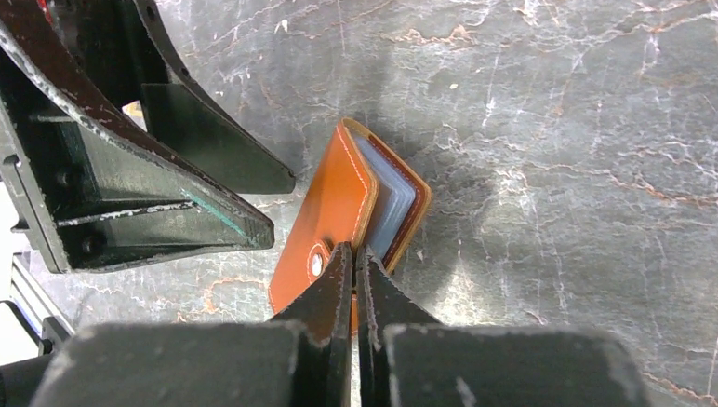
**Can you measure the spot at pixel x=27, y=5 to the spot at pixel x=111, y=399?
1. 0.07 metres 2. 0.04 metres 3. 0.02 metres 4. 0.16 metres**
4

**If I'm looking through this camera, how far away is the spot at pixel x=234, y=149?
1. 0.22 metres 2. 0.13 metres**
1

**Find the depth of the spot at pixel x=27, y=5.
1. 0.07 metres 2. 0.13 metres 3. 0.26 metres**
2

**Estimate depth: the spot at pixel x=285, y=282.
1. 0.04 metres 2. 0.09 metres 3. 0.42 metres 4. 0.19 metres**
4

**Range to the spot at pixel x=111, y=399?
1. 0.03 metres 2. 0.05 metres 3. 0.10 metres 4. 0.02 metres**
1

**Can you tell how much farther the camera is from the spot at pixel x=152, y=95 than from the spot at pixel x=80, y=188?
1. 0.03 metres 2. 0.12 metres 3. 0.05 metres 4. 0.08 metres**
3

